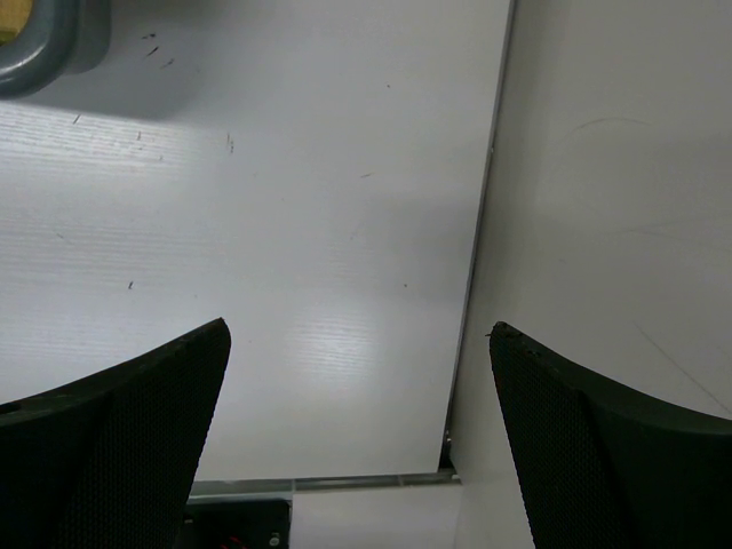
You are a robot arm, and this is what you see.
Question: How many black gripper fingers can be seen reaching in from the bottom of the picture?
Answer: There are two black gripper fingers.

Question: Camera distance of the point at column 18, row 141, in m? Digits only.
Answer: 0.350

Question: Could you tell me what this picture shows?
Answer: Two black gripper fingers hang over a mostly bare, pale surface with small dark scuffs, with part of a rounded grey object in the top left corner and a plain pale panel on the right.

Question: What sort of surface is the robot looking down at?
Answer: A scuffed white or pale grey flat surface

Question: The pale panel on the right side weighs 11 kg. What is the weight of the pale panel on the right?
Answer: 11 kg

